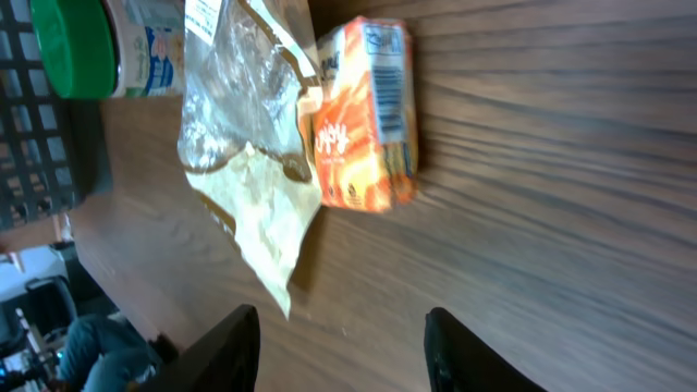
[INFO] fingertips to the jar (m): 0.217
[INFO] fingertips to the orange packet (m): 0.076
